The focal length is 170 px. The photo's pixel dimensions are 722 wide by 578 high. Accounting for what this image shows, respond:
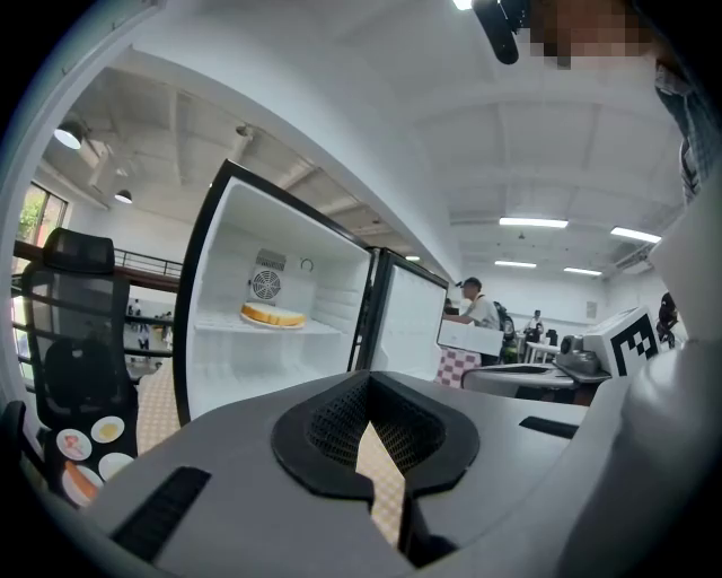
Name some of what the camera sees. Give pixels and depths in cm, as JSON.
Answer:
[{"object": "slice", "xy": [273, 316], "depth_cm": 33.2}]

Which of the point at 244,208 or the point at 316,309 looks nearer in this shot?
the point at 244,208

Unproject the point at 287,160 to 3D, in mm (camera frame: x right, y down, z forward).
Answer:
(-1516, -2489, 2747)

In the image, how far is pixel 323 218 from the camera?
339mm

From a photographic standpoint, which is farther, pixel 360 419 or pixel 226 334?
pixel 226 334

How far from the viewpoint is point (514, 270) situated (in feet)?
14.336

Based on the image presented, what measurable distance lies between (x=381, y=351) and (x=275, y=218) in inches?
16.30

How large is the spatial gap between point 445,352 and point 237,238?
67.95 inches

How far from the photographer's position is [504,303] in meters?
4.426

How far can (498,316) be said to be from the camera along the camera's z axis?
59.70 inches

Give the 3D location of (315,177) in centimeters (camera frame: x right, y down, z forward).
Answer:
(-103.7, -232.7, 320.1)

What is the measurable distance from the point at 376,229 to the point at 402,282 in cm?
422.2

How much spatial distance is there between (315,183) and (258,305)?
3.868 m

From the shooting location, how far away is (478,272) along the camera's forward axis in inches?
199.82

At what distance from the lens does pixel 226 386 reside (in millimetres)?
297

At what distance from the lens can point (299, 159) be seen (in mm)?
2719

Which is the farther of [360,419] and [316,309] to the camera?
[316,309]

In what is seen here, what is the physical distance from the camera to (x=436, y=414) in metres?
0.054
